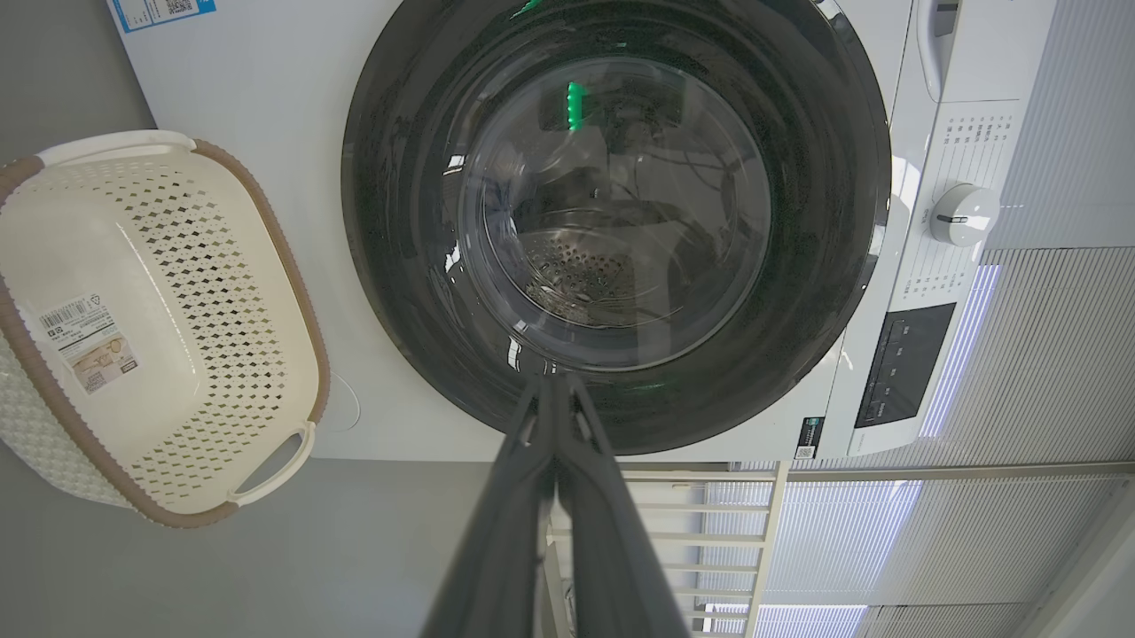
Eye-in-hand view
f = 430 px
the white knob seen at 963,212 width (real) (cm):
4.7
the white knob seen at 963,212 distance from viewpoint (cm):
36.0
